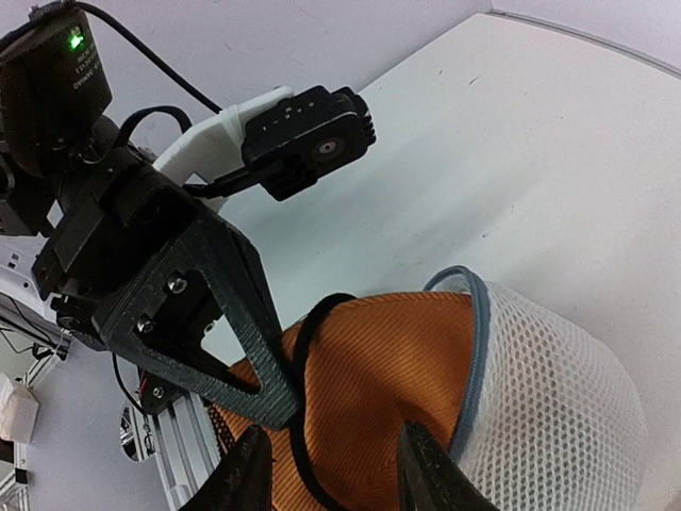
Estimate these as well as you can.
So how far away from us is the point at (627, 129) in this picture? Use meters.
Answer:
The point at (627, 129) sits about 0.294 m away.
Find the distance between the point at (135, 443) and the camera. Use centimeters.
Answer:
That's 36.6 cm.
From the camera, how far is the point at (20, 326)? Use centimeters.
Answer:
Its depth is about 48.1 cm.
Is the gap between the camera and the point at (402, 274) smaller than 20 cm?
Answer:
no
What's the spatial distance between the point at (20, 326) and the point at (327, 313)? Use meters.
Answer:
Straight line: 0.668 m.
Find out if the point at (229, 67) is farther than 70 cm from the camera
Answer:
no
